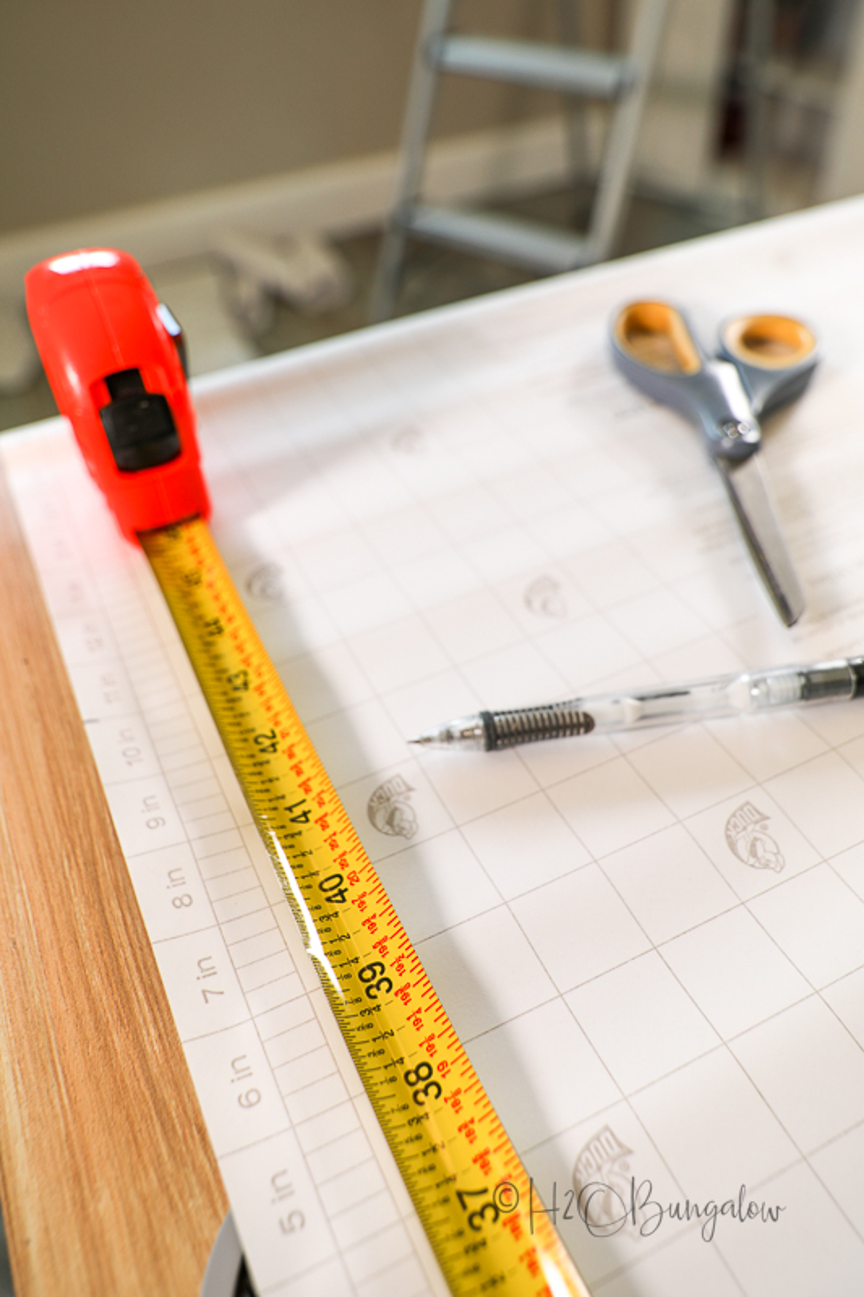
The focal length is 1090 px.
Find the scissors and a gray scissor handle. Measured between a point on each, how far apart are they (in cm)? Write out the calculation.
Scissors: pixel (728, 409), depth: about 42.6 cm
Gray scissor handle: pixel (686, 376), depth: about 44.2 cm
Difference in the image plane: about 2.1 cm
Depth difference = 44.2 - 42.6 = 1.6 cm
Total distance = sqrt(difference in the image plane^2 + depth difference^2) = sqrt(2.1^2 + 1.6^2) = 2.6 cm
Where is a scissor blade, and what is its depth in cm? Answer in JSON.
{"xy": [762, 535], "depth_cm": 38.9}
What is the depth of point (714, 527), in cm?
41.1
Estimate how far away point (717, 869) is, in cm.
31.7
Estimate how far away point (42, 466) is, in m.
0.434
